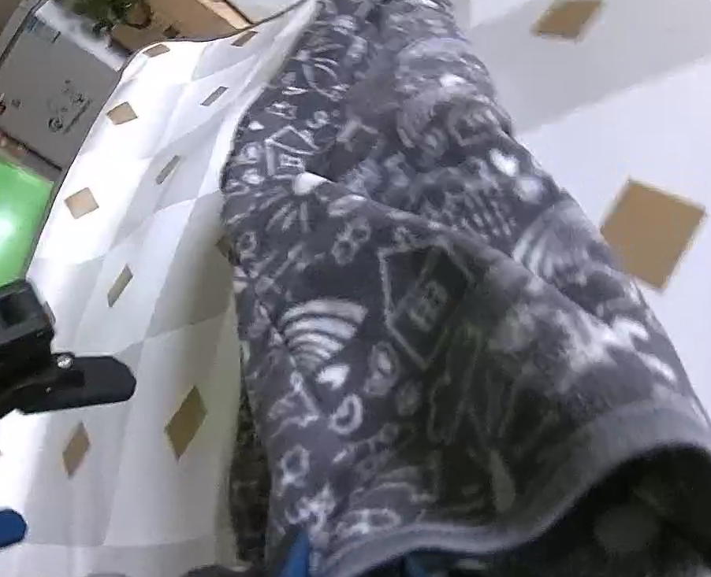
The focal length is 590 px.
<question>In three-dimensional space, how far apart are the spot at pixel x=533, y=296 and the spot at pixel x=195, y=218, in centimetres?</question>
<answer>50.9</answer>
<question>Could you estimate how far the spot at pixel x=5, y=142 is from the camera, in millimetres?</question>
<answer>1793</answer>
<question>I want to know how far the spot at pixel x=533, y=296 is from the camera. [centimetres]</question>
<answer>14.6</answer>
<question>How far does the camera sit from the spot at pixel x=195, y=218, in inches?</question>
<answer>23.7</answer>
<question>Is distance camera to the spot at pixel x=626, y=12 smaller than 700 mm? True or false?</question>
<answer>true</answer>
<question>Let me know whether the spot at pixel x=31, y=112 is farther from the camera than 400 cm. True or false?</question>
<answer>false</answer>
